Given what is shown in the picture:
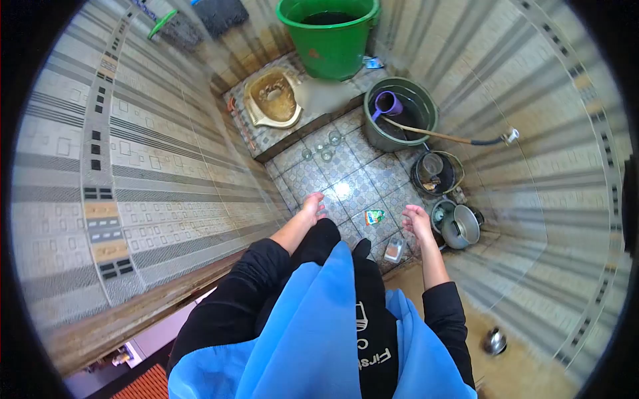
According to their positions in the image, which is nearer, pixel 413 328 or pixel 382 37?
pixel 413 328

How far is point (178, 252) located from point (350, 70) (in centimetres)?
127.6

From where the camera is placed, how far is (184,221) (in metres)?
0.405

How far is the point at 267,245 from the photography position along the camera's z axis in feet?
1.361

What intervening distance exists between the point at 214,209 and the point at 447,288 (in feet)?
2.144

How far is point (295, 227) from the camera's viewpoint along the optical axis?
475mm

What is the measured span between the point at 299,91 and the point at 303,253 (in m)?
1.072

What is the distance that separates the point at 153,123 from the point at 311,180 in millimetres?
1080

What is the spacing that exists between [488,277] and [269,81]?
1782mm

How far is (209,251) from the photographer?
435 millimetres

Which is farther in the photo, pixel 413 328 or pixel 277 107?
pixel 277 107

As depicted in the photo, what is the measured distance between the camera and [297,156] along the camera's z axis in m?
1.398

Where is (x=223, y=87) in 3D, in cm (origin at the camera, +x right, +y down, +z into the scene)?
(-74.4, -87.1, 118.1)

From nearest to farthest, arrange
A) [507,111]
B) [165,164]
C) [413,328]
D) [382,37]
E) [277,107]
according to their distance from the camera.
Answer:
[413,328], [165,164], [507,111], [382,37], [277,107]

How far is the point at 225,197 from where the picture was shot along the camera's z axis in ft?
2.176

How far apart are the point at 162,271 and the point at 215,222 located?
0.270 m

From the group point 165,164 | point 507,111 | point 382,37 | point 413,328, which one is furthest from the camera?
point 382,37

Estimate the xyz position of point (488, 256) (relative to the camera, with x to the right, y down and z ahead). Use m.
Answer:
(0.897, 0.277, 0.833)

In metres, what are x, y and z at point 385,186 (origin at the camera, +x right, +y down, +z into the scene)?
(0.410, -0.134, 1.354)

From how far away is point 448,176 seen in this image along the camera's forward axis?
3.780ft

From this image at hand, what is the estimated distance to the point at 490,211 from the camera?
94.3 cm

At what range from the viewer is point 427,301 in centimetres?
38.9
